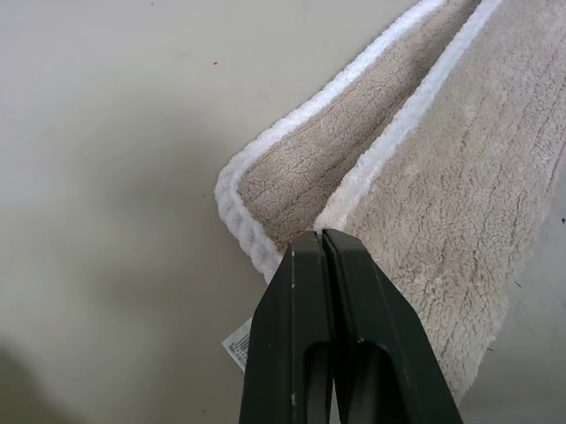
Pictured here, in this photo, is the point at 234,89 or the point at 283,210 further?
the point at 234,89

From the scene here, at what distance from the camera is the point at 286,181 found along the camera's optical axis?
132 mm

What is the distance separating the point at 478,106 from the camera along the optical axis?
141mm

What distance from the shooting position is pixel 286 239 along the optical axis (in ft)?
0.385

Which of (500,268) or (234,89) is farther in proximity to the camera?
(234,89)

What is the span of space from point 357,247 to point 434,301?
0.042 m

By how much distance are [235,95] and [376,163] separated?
0.092m

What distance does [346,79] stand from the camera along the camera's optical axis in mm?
162

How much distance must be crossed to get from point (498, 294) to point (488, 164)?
0.048 m

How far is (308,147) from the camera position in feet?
0.460

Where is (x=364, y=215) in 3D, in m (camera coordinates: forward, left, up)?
(0.111, -0.026, 0.000)

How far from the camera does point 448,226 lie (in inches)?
4.48

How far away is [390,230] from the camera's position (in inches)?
4.35

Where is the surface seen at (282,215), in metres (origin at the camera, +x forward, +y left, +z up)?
(0.124, 0.000, -0.001)

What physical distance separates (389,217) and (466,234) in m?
0.027

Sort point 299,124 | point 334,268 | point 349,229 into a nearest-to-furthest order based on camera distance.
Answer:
point 334,268 < point 349,229 < point 299,124

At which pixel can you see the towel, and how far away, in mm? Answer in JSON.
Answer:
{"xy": [442, 177], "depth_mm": 122}

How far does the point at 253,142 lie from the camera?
6.08 inches
